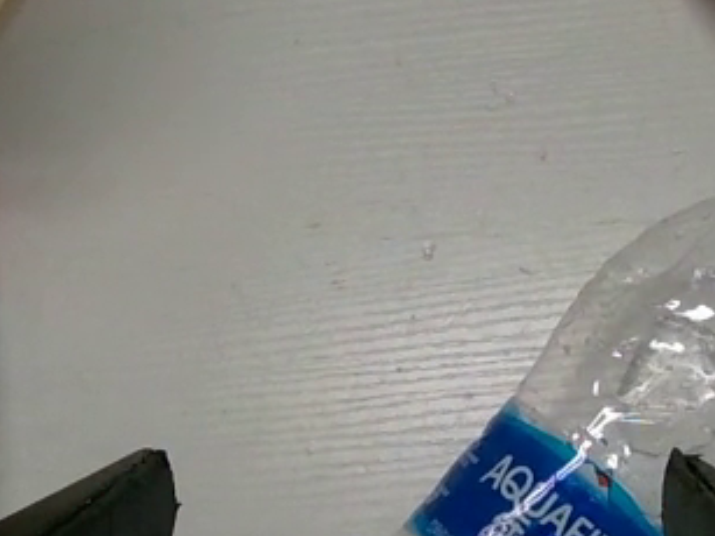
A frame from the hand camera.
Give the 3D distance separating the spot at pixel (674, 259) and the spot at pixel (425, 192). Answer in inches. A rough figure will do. 4 in
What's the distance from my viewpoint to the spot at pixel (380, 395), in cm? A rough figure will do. 28 cm
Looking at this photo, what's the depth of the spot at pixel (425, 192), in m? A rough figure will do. 0.30 m
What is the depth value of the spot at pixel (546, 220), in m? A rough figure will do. 0.28 m
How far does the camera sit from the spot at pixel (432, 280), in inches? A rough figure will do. 11 in
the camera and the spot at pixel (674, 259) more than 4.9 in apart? yes
